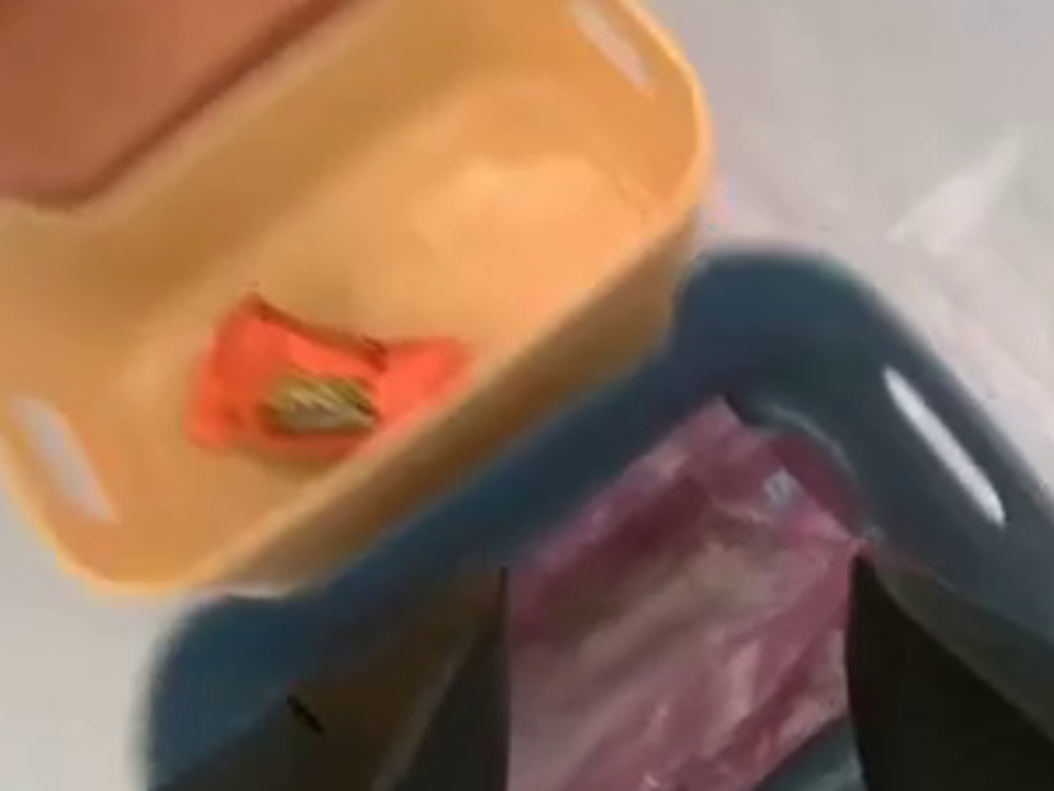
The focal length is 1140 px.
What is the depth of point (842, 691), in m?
0.226
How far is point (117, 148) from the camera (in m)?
0.265
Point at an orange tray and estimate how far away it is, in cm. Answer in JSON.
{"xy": [435, 183], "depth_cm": 28.9}
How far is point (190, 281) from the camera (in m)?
0.287
